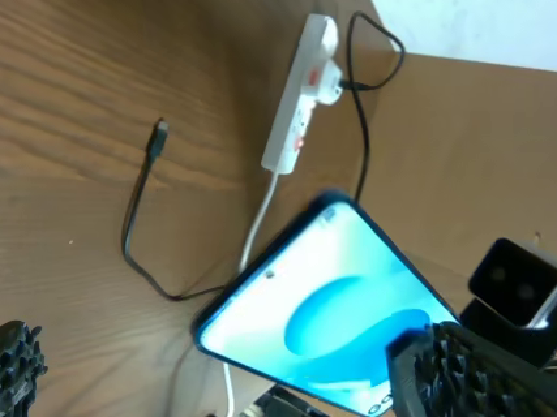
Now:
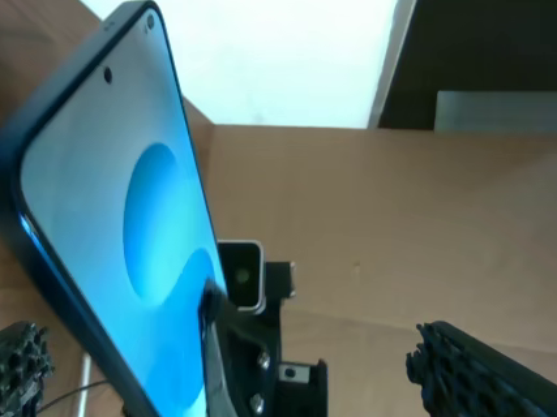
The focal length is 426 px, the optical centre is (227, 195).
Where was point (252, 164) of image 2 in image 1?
[431, 101]
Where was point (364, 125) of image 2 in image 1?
out of view
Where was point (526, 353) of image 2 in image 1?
out of view
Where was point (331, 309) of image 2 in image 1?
hidden
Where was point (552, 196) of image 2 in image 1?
out of view
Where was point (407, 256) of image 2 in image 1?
out of view
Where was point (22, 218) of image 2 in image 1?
on the gripper
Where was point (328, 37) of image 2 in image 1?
out of view
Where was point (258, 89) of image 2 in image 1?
[473, 8]
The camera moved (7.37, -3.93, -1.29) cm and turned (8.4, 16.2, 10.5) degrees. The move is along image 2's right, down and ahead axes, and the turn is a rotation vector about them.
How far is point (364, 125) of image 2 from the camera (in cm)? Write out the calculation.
Match in image 1: out of view, so can't triangulate
Depth by eye ≈ 95.9 cm
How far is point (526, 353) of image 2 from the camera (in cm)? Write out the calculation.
Match in image 1: out of view, so can't triangulate
Depth by eye ≈ 82.6 cm
